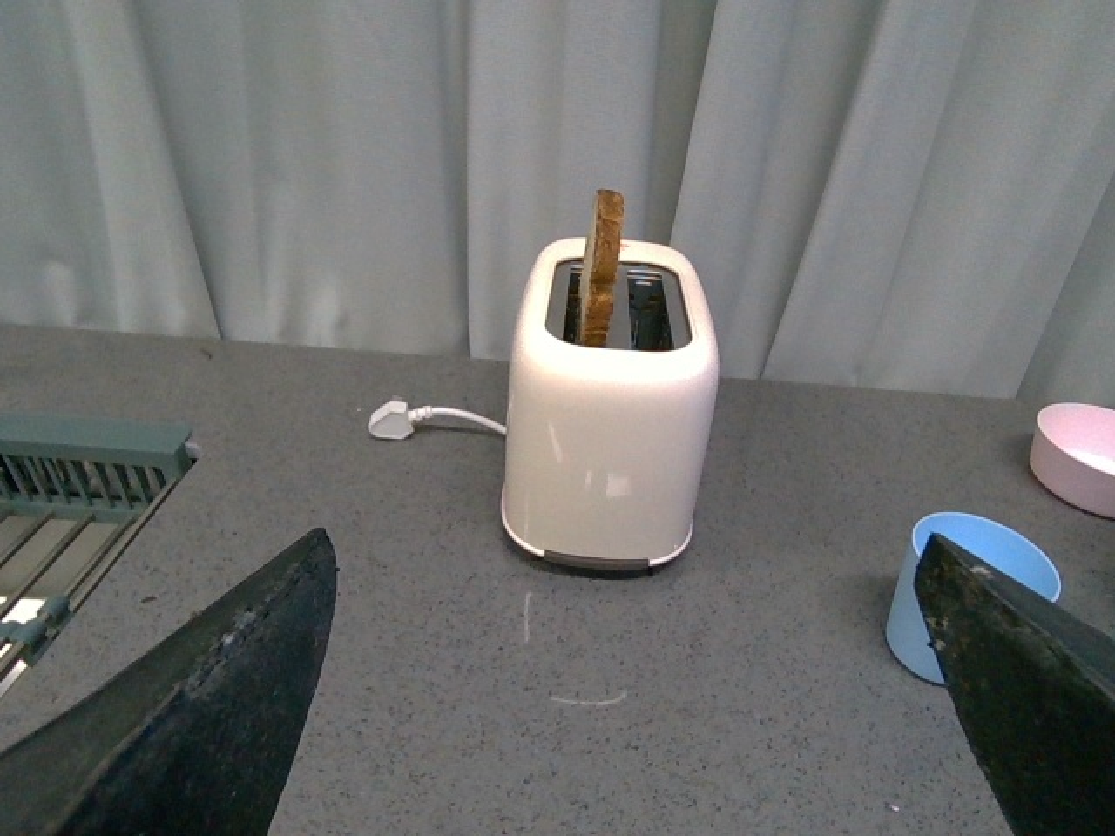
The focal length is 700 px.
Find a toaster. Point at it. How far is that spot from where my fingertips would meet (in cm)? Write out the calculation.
Where the fingertips would meet: pixel (617, 574), depth ≈ 10.2 cm
Toaster: pixel (610, 429), depth ≈ 40.7 cm
Ahead = object depth - fingertip depth = 40.7 - 10.2 = 30.5 cm
Right of the fingertips ≈ 2.2 cm
Down from the fingertips ≈ -2.1 cm
Total distance = √(ahead² + right² + down²) = √(30.5² + 2.2² + (-2.1)²) = 30.7 cm
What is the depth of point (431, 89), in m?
0.601
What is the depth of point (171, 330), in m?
0.737
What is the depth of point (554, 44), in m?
0.567
